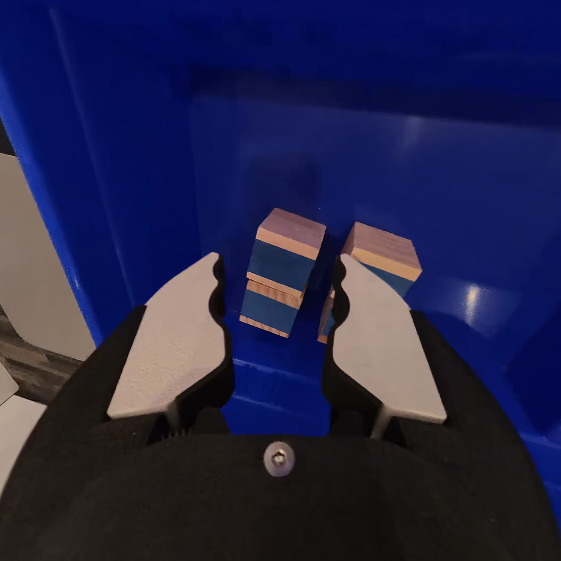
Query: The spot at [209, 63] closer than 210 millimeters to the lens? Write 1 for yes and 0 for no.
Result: 1
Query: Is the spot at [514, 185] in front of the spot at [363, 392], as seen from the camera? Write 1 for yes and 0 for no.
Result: 0
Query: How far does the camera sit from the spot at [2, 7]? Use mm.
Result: 77 millimeters
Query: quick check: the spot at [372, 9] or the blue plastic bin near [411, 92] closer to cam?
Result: The spot at [372, 9]
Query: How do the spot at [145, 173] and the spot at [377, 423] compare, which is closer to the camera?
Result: The spot at [377, 423]
